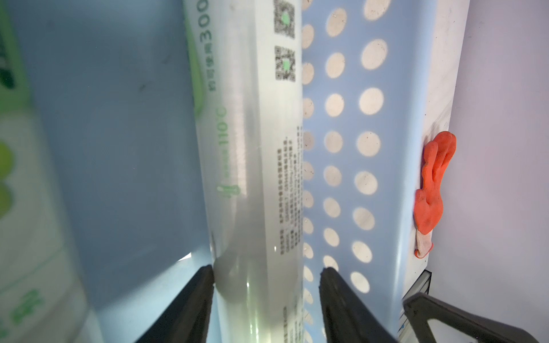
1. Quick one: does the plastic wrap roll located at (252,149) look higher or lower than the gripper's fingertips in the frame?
Higher.
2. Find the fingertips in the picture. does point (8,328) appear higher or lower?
Lower.
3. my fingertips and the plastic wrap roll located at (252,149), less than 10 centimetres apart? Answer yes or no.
Yes.
